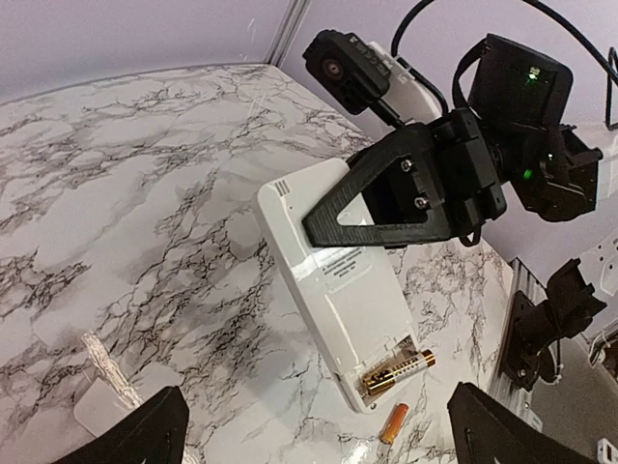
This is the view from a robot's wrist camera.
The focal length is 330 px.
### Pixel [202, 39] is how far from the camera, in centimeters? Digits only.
53.7

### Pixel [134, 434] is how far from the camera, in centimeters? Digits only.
6.3

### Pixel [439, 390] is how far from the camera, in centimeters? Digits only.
31.0

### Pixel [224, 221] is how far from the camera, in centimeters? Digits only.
33.6

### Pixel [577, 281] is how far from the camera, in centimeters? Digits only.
33.1

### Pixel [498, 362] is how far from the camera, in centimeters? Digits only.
37.6

